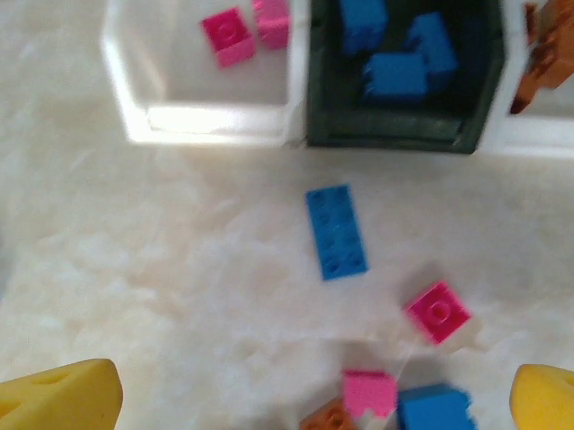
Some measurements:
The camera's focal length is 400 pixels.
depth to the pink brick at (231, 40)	295 millimetres.
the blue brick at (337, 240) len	62 millimetres.
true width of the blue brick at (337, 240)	30 millimetres.
